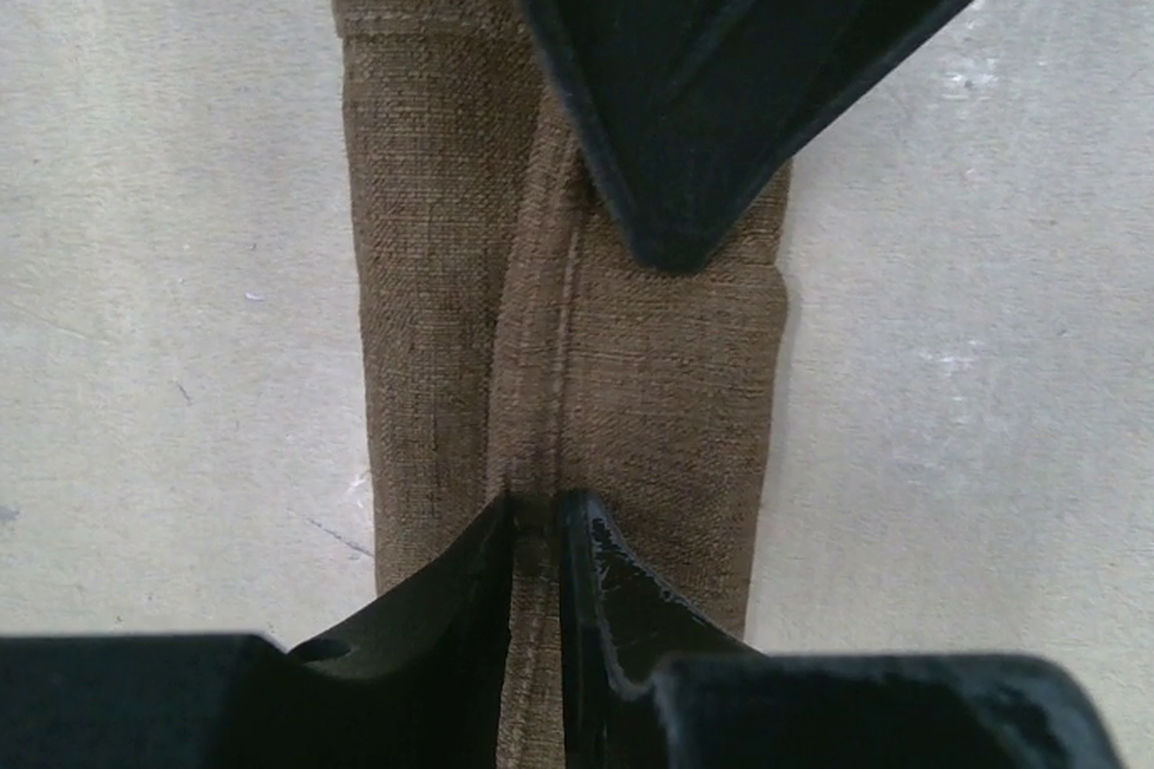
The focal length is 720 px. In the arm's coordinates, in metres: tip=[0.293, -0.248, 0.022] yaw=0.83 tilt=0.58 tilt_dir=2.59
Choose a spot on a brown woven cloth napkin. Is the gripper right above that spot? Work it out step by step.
Brown woven cloth napkin: at (570, 371)
Spot straight below the gripper: (554, 487)
Offset right in the image ≈ 0.006 m
Offset up in the image ≈ 0.029 m
Image right, in the arm's axes = (cos(yaw), sin(yaw)) = (cos(0.83), sin(0.83)) = (0.675, 0.738)
Image up, in the arm's axes = (-sin(yaw), cos(yaw)) = (-0.738, 0.675)
Move = offset right × image right + offset up × image up = 0.006 × (0.675, 0.738) + 0.029 × (-0.738, 0.675) = (-0.017, 0.024) m
Target = tip + move = (0.293, -0.248) + (-0.017, 0.024) = (0.276, -0.224) m
Distance to move = √((-0.017)² + 0.024²) = 0.029 m
Lined up (within 0.02 m)? 0.029 ≥ 0.02, so no
